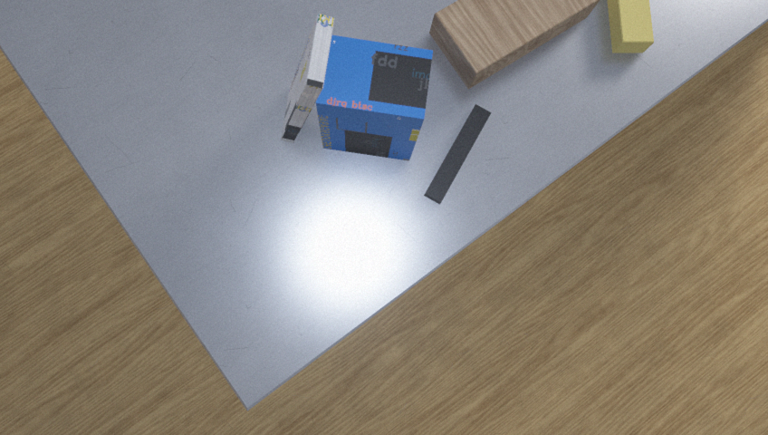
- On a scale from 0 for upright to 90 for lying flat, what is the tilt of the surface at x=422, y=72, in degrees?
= 90
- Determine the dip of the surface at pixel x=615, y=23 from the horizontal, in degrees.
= 90
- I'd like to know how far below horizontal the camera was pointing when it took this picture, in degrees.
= 79
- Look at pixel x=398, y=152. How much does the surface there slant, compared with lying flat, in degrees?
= 90
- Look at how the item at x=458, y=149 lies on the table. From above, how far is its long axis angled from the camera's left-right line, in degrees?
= 61
